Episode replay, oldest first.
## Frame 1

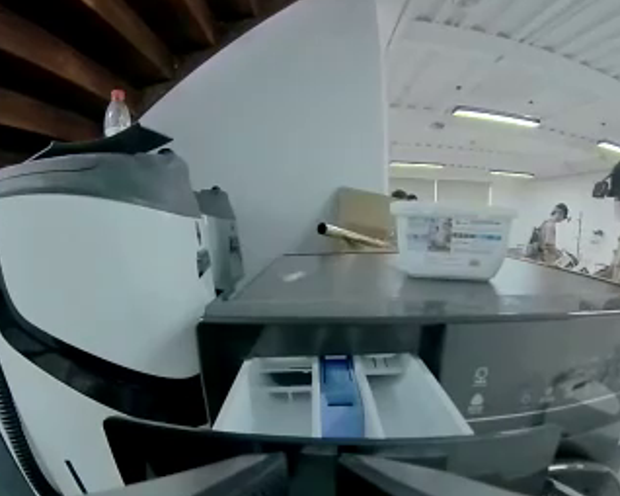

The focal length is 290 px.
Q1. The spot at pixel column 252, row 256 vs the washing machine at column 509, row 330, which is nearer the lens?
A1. the washing machine at column 509, row 330

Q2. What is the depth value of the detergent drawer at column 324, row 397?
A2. 18 cm

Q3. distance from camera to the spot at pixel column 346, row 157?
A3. 164 cm

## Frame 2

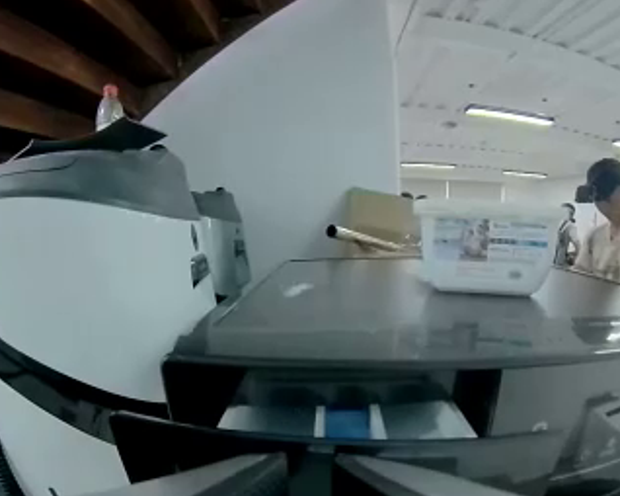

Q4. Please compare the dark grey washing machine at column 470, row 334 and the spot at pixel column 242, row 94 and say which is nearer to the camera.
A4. the dark grey washing machine at column 470, row 334

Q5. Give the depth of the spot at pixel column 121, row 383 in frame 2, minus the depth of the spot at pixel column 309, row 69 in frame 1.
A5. -125 cm

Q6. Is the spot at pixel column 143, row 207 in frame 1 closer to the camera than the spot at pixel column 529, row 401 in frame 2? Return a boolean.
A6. false

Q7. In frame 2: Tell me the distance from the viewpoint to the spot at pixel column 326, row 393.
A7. 16 cm

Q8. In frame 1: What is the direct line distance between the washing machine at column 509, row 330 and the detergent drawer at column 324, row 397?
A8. 16 cm

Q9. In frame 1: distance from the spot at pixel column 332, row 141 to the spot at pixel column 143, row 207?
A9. 136 cm

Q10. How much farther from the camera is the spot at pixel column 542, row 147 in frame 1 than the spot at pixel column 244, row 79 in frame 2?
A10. 253 cm

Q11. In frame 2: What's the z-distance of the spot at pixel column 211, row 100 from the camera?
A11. 151 cm

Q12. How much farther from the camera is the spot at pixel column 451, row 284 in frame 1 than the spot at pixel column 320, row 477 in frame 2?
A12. 25 cm

